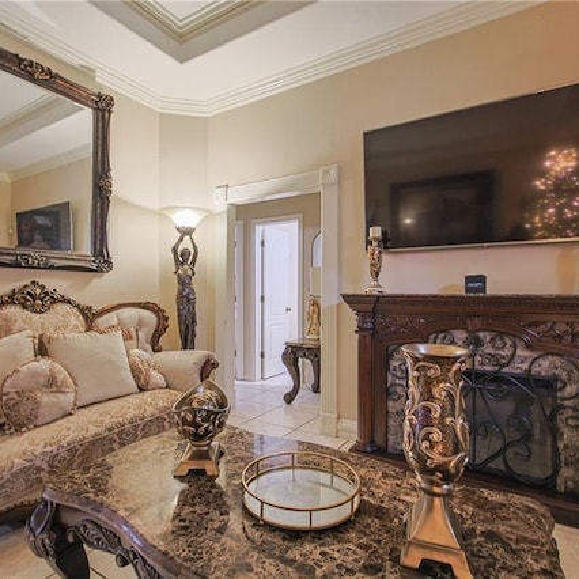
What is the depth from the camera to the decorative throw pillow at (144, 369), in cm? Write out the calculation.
Edges: (134, 348), (154, 390)
Actual span across the view ≈ 31.9 cm
Span in the image = √((154 − 134)² + (390 − 348)²) = 47 px
Focal length ≈ 380 px
Distance from the camera = focal length × actual span ÷ span in the image = 380 × 31.9 ÷ 47 = 257.9 cm
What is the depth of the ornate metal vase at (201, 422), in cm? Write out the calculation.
Edges: (208, 378), (210, 477)
Actual span across the view ≈ 34.2 cm
Span in the image = √((210 − 208)² + (477 − 378)²) = 99 px
Distance from the camera = focal length × actual span ÷ span in the image = 380 × 34.2 ÷ 99 = 131.3 cm
